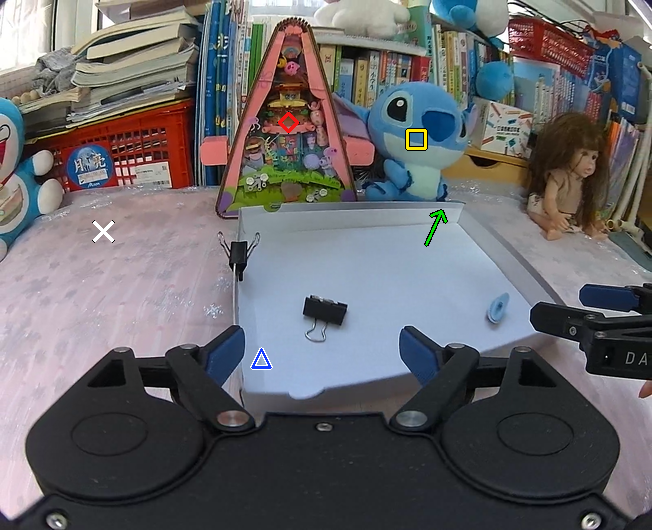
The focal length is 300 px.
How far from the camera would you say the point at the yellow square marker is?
The camera is 13.7 in from the point at the yellow square marker.
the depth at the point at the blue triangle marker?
8.4 in.
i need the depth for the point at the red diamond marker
Depth: 13.4 in.
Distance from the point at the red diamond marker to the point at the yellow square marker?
~6.3 in
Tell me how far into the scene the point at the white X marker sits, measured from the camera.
Approximately 12.7 in.
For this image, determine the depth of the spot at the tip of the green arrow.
It's about 15.4 in away.
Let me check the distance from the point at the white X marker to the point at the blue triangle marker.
Estimated: 11.4 in.
